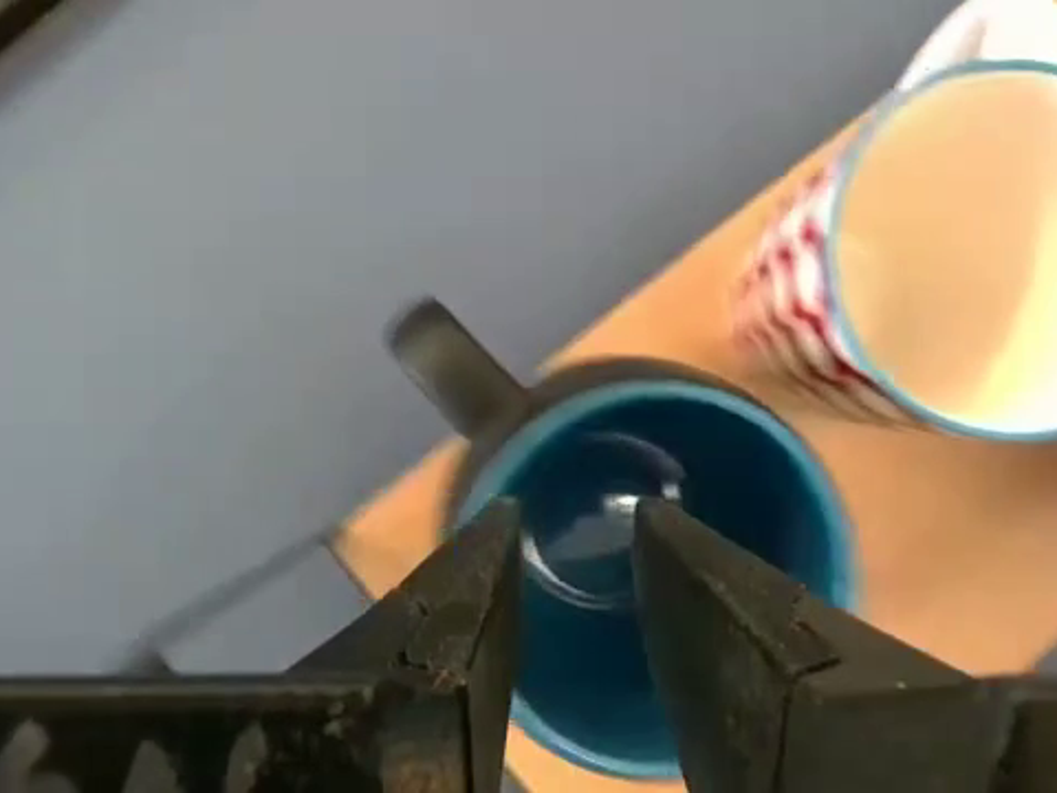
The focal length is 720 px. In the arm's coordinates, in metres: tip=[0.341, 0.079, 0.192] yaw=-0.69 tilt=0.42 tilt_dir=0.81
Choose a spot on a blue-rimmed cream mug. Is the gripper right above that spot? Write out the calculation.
Blue-rimmed cream mug: at (970, 294)
Spot straight below the gripper: (524, 480)
Offset right in the picture ~ 0.104 m
Offset up in the picture ~ 0.050 m
Picture right, in the arm's axes = (cos(yaw), sin(yaw)) = (cos(-0.69), sin(-0.69)) = (0.771, -0.637)
Picture up, in the arm's axes = (-sin(yaw), cos(yaw)) = (0.637, 0.771)
Move = offset right * picture right + offset up * picture up = 0.104 * (0.771, -0.637) + 0.050 * (0.637, 0.771) = (0.112, -0.028) m
New position = tip + move = (0.341, 0.079) + (0.112, -0.028) = (0.453, 0.051) m
Length of the move = sqrt(0.112**2 + (-0.028)**2) = 0.115 m
Lined up (within 0.02 m)? 0.115 >= 0.02, so no
